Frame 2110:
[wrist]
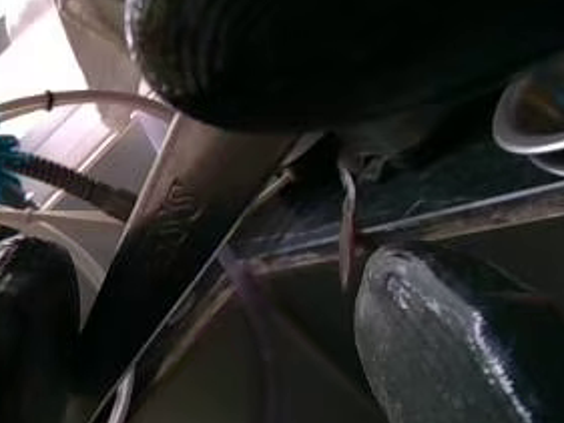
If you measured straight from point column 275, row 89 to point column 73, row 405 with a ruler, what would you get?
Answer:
Roughly 5.5 centimeters.
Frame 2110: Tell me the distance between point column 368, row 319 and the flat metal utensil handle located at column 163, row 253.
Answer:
About 2.8 centimeters, straight-line.
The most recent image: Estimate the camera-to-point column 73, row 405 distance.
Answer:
It's roughly 9.7 centimeters from the lens.
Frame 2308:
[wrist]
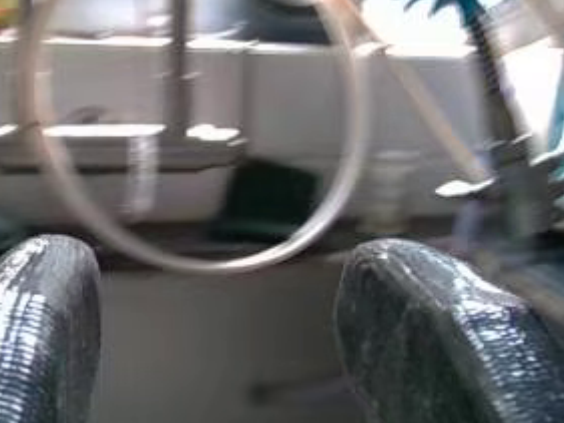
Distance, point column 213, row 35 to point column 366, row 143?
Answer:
It's about 13.8 centimeters.
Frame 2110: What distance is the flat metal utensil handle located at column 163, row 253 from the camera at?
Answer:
Its depth is about 9.3 centimeters.
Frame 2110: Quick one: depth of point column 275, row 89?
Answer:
Roughly 6.3 centimeters.
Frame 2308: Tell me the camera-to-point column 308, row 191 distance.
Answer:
That's 59.1 centimeters.
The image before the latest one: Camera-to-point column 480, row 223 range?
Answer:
Somewhere near 37.6 centimeters.
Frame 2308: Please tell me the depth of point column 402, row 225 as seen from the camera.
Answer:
Close to 60.9 centimeters.
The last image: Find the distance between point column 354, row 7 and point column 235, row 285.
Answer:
Roughly 20.5 centimeters.
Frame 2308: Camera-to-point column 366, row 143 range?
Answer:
58.9 centimeters, roughly.
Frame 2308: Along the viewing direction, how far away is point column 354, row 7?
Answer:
It's 55.0 centimeters away.
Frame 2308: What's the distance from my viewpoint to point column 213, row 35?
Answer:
Somewhere near 59.5 centimeters.
